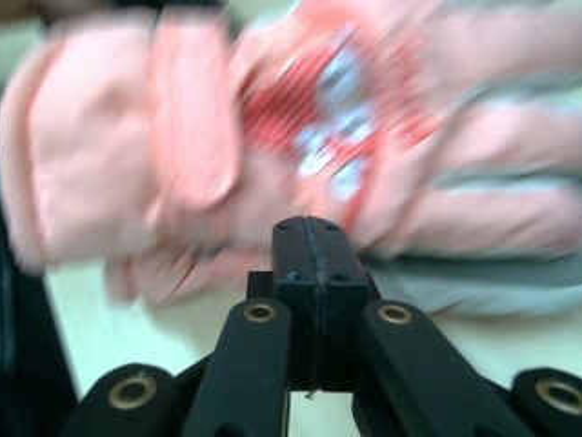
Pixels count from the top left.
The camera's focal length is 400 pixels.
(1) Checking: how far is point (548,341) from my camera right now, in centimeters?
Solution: The depth of point (548,341) is 14.9cm.
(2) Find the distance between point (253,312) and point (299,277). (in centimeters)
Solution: The vector from point (253,312) to point (299,277) has a length of 1.2cm.
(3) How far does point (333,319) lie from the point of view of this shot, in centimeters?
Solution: In camera coordinates, point (333,319) has a depth of 7.5cm.
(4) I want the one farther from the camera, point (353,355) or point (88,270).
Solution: Comparing point (88,270) and point (353,355), the more distant object is point (88,270).
